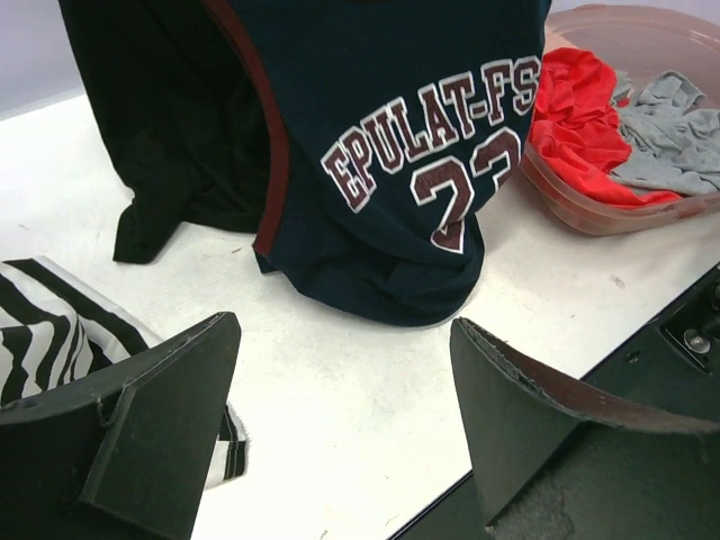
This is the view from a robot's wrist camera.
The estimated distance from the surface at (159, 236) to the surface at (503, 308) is 41.2 centimeters.
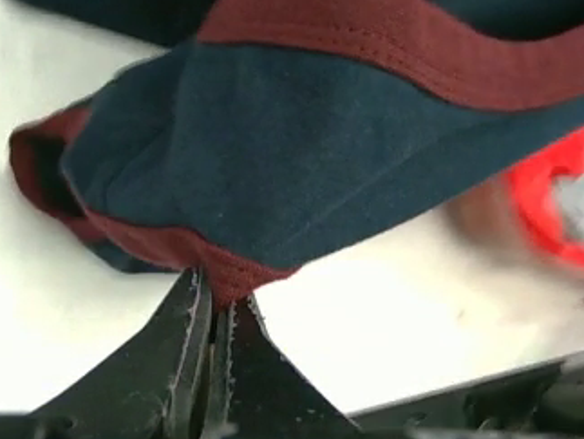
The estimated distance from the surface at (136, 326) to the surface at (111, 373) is 38.2 centimeters.
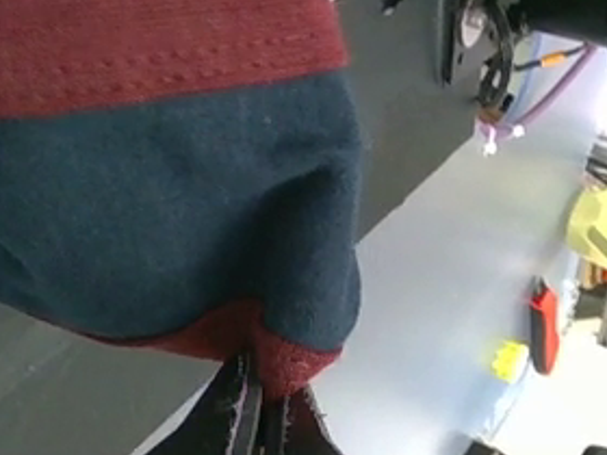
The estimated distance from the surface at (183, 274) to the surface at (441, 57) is 36.5 centimeters.
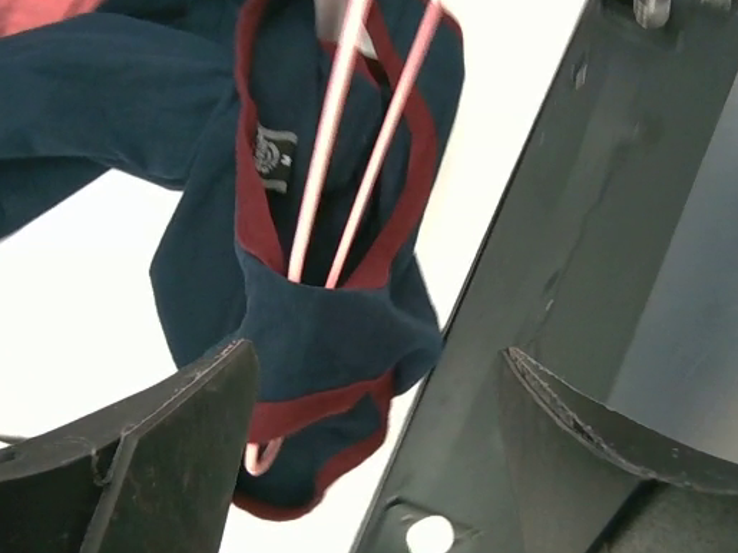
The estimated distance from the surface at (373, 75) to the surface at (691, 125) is 26.2 centimeters.
